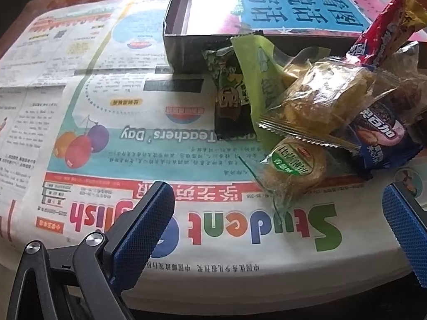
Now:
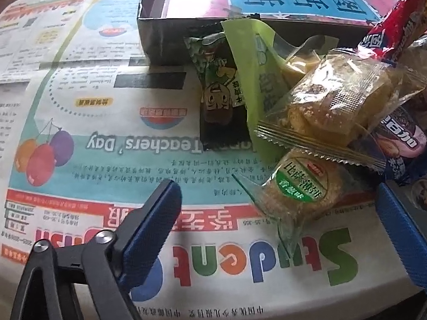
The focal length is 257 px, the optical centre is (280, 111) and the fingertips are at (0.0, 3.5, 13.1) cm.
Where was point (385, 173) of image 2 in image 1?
[363, 157]
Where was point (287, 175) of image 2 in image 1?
[281, 156]
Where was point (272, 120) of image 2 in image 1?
[271, 114]
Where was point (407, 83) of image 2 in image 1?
[382, 83]
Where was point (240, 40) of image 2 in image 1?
[245, 53]
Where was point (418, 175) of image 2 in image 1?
[399, 163]
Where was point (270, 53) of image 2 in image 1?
[271, 62]
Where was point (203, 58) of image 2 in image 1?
[217, 67]
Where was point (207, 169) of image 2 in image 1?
[220, 154]
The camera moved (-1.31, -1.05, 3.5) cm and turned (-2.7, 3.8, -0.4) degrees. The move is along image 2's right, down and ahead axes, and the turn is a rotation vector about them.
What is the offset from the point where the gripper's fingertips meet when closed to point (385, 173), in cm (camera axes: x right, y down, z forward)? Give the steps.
Same point in image 1: (363, 157)
Lens distortion: too large to triangulate
Depth by eye ≈ 12.6 cm
Right of the camera ≈ 5.6 cm
Down from the camera ≈ 3.3 cm
From the fingertips = (right, down, depth) - fingertips = (5.6, 3.3, 12.6) - (0.0, 3.5, 13.1) = (5.6, -0.2, -0.5) cm
Between the fingers? no
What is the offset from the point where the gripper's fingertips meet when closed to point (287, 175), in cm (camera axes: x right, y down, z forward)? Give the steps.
Same point in image 1: (281, 156)
Lens distortion: small
With the camera's turn undone = (281, 156) rotated by (2.7, -3.8, 0.4) degrees = (264, 144)
Parallax in y = 144 - 175 = -31 px
Pixels from centre = 144 - 111 = 33 px
Depth = (focal length × move down - pixels from centre × move ahead) / parallax = (257 × (-1.05) - 33 × 3.5) / (-31) = (-269.85 - 115.5) / (-31) = -385.35 / (-31) = 12.4 cm
Right of the camera = (x - centre x) × depth / focal length = (287 - 280) × 12.4 / 257 = 0.3 cm
Down from the camera = (y - centre y) × depth / focal length = (175 - 111) × 12.4 / 257 = 3.1 cm
From the fingertips = (right, down, depth) - fingertips = (0.3, 3.1, 12.4) - (0.0, 3.5, 13.1) = (0.3, -0.4, -0.7) cm
Between the fingers? yes
